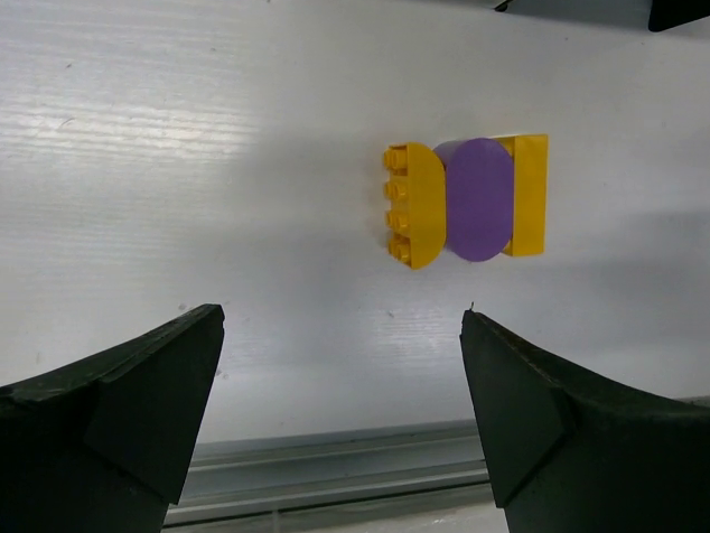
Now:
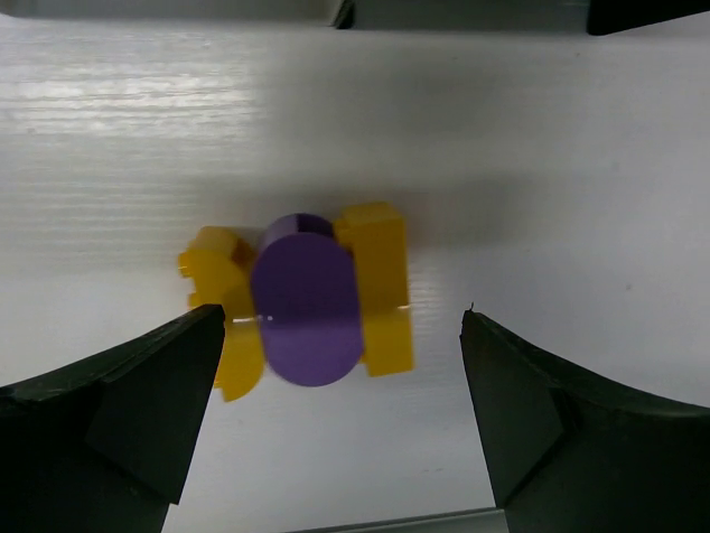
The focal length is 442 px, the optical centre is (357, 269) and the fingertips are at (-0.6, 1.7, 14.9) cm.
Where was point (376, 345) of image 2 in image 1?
[521, 232]
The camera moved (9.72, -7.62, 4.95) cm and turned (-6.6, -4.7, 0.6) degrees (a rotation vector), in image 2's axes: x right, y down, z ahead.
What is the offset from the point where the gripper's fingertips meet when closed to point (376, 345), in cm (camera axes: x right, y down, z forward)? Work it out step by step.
In image 1: (521, 232)
Lens distortion: small
Corrected for the turn = (521, 232) rotated by (6.6, 4.7, -0.6) degrees = (566, 176)
Parallax in x = 566 − 376 = 190 px
Pixels from centre = 566 − 357 = 209 px
Depth = (focal length × move right − pixels from centre × move ahead) / parallax = (442 × 9.72 − 209 × 4.95) / 190 = (4296.24 − 1034.55) / 190 = 3261.69 / 190 = 17.2 cm
Right of the camera = (x − centre x) × depth / focal length = (376 − 357) × 17.2 / 442 = 0.7 cm
Down from the camera = (y − centre y) × depth / focal length = (345 − 269) × 17.2 / 442 = 3.0 cm
From the fingertips = (right, down, depth) − fingertips = (0.7, 3.0, 17.2) − (-0.6, 1.7, 14.9) = (1.3, 1.3, 2.3) cm
Is that point where the fingertips would close? no
